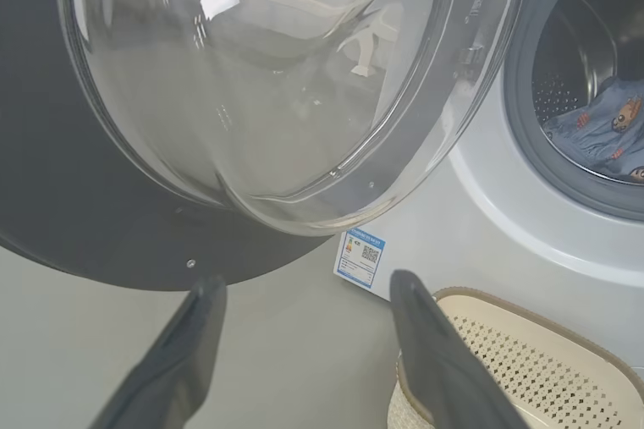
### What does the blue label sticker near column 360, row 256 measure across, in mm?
About 68 millimetres.

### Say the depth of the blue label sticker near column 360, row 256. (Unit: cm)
Maybe 65.6 centimetres.

